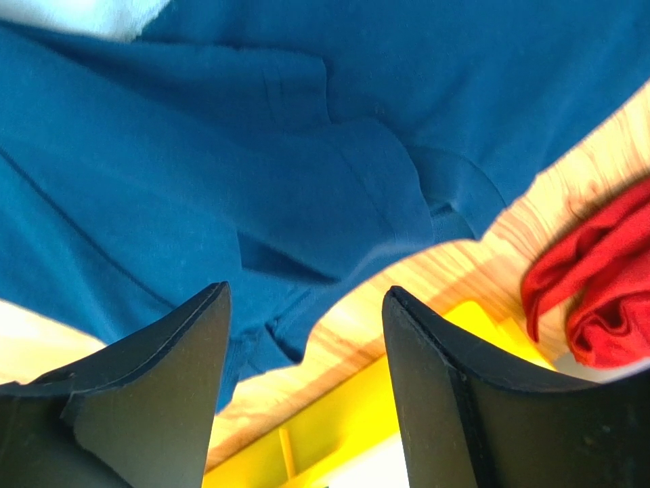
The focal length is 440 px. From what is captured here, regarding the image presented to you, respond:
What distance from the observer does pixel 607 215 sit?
0.26 meters

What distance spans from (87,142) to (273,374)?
203 millimetres

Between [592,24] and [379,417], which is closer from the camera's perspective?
[592,24]

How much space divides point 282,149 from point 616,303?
283 mm

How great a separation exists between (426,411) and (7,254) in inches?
7.62

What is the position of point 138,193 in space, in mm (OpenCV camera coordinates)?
(-81, -22, 186)

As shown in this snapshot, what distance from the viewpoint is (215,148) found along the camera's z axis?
171 millimetres

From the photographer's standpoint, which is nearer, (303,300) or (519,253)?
(303,300)

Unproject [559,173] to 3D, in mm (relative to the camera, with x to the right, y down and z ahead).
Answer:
(129, -39, 245)

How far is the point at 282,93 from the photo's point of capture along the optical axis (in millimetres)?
171

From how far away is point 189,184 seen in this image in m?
0.17

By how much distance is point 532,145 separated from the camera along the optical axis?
213 mm

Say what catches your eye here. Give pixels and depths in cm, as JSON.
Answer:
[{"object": "navy cloth", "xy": [133, 152], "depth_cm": 16.3}]

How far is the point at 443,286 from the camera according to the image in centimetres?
28.6

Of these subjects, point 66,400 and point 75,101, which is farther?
point 75,101

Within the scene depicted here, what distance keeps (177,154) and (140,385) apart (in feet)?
0.38

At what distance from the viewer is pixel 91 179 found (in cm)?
17.7

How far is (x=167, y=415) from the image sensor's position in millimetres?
84
